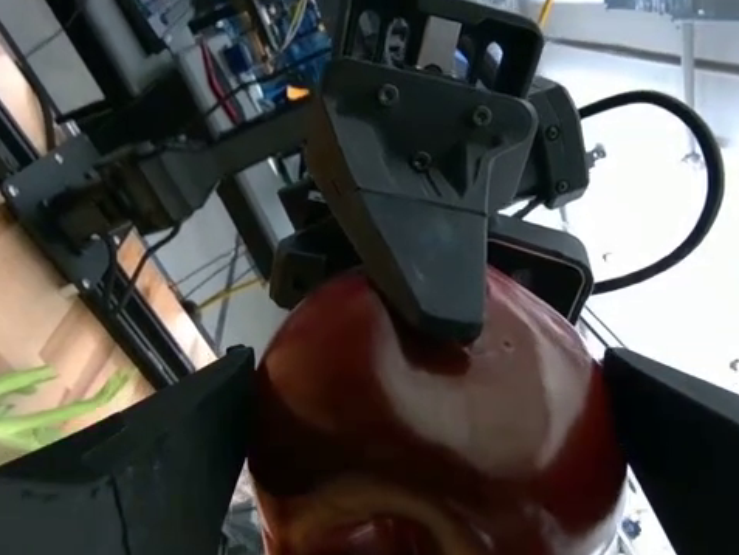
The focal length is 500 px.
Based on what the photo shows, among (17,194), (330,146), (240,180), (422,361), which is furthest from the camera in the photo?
(240,180)

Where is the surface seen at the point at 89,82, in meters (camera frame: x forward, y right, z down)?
(0.771, -0.421, -0.293)

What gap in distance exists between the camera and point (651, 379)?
8.8 cm

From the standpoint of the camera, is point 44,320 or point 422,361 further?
point 44,320

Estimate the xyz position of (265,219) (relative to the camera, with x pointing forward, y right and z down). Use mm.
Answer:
(904, -183, -103)

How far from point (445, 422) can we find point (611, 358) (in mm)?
41

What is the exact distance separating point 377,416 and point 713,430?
0.173 ft

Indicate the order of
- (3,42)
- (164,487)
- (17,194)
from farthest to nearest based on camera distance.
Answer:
(3,42) > (17,194) > (164,487)

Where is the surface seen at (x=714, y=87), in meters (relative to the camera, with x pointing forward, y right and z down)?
(2.989, 2.133, -1.170)

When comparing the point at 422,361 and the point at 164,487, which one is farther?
the point at 422,361

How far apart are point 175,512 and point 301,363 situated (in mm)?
32

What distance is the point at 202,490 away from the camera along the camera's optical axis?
81 mm

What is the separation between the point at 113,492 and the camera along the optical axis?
0.060m

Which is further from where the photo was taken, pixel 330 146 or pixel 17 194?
pixel 17 194

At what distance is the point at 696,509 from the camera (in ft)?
0.253

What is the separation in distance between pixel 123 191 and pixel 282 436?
479 mm

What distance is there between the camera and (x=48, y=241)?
49.3 centimetres

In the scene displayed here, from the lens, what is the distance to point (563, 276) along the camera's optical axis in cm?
18.8

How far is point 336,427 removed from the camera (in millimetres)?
89

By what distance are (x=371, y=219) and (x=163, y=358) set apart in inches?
22.97

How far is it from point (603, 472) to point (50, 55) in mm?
828

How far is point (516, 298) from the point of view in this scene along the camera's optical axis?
10.2cm

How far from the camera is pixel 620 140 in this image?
370.8cm
